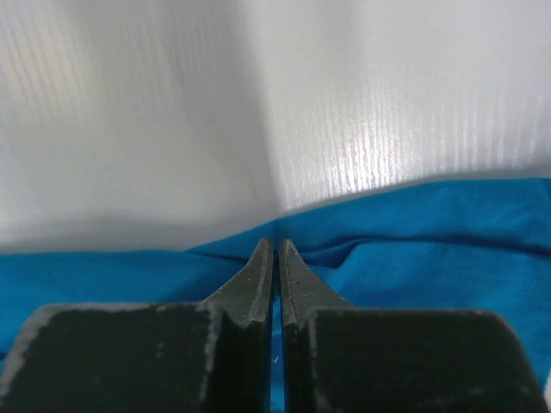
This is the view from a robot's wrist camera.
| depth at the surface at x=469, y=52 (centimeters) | 13.9 |
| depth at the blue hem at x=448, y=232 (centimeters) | 15.4 |
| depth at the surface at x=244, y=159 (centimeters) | 15.2 |
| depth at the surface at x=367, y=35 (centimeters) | 13.6 |
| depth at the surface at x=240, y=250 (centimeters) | 16.0 |
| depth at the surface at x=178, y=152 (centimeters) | 15.1 |
